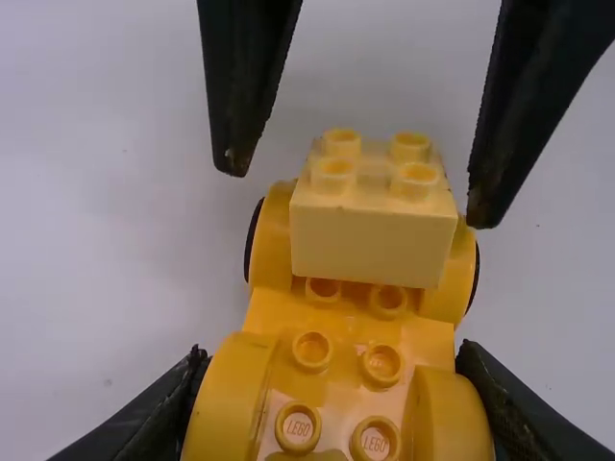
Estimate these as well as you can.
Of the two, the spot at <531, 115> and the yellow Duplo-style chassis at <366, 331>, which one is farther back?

The yellow Duplo-style chassis at <366, 331>.

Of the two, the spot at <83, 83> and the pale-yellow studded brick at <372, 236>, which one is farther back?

The spot at <83, 83>.

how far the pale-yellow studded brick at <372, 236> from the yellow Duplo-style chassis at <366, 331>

2.7 cm.

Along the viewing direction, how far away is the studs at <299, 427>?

7.7 cm.

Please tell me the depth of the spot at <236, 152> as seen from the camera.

8.7 cm.

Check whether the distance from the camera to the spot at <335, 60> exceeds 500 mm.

No.

